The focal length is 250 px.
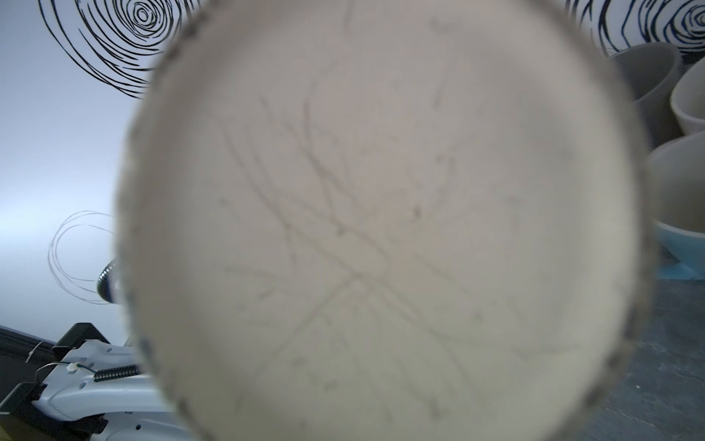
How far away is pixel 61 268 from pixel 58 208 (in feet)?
0.42

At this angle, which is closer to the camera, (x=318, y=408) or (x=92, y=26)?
(x=318, y=408)

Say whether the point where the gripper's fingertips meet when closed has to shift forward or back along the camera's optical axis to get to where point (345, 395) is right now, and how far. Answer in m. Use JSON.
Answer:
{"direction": "back", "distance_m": 0.033}

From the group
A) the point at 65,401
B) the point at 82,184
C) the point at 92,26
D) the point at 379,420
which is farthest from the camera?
the point at 82,184

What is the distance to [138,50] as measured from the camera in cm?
49.8

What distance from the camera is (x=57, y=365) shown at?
0.836 ft

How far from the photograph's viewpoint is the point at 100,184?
20.80 inches

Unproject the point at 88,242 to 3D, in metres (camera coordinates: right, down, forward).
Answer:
(-0.568, 0.049, 0.546)

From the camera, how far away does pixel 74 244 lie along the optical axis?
0.54 metres

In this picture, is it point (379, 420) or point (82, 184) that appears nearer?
point (379, 420)

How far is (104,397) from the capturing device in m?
0.24

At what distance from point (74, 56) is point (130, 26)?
116mm

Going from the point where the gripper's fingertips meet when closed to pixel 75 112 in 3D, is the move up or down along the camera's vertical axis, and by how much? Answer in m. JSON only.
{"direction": "up", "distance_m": 0.252}

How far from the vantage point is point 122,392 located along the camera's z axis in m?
0.24

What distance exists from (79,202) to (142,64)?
30.5cm

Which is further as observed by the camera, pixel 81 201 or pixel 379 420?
pixel 81 201

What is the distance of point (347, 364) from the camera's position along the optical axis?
0.204 ft

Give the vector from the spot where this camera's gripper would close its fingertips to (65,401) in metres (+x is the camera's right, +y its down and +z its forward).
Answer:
(-0.279, 0.121, 0.151)

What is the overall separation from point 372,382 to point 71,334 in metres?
0.40

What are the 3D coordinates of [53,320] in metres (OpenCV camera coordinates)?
(-0.665, 0.217, 0.561)

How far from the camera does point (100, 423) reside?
0.950 ft

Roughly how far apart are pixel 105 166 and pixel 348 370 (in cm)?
70.3

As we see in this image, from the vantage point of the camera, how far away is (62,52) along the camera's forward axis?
1.541ft

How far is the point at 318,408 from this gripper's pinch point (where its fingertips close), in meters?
0.03

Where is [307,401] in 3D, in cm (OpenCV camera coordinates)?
(-0.9, 4.3, 6.2)

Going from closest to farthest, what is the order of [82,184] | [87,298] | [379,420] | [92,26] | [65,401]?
[379,420] < [65,401] < [92,26] < [82,184] < [87,298]

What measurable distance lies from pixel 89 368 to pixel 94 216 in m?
0.43
